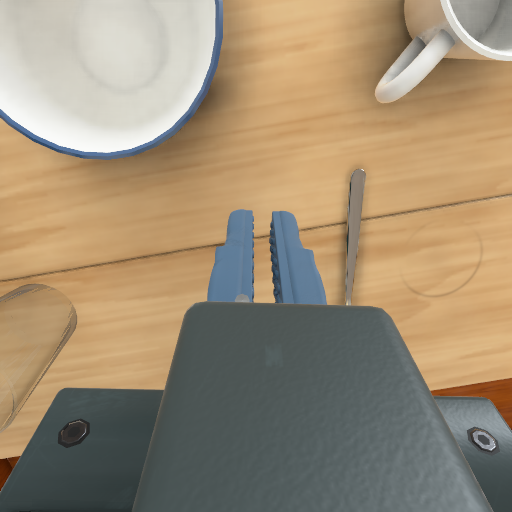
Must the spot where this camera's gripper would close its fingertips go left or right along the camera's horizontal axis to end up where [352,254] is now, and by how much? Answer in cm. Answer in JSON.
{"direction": "right", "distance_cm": 7.4}

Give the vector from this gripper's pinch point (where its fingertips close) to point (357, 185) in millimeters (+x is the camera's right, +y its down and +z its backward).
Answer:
(74, -38, -88)

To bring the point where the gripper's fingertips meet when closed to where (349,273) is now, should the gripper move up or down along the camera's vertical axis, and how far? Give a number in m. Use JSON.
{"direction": "down", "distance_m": 0.029}

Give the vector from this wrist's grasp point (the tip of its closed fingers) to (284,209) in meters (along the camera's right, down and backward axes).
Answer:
(0.019, -0.021, -0.096)

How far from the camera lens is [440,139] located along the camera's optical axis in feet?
0.821

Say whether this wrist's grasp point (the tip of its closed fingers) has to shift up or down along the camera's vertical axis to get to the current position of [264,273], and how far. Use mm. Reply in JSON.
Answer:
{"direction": "down", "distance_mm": 30}

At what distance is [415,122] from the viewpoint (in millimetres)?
246

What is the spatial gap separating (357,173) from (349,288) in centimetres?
9.1

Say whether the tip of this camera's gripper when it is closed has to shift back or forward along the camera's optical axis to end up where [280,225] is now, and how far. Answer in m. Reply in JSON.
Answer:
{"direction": "back", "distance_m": 0.018}

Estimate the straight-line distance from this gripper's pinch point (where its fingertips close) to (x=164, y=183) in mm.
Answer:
118

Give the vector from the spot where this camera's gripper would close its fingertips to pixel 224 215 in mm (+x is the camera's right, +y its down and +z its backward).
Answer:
(-27, -17, -95)

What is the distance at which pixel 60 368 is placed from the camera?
1.000 ft

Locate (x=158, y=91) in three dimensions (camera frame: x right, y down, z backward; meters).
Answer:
(-0.064, -0.108, -0.221)

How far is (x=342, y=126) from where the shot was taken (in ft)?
0.803

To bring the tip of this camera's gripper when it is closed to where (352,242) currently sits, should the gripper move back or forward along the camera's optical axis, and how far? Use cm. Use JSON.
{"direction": "forward", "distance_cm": 9.9}

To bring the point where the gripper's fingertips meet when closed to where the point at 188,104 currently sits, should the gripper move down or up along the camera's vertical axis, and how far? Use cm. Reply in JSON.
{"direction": "up", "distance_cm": 7.0}

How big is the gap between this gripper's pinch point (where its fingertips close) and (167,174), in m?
0.117

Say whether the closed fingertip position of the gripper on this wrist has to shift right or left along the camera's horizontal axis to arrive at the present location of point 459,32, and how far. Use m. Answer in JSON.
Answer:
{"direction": "right", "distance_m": 0.098}
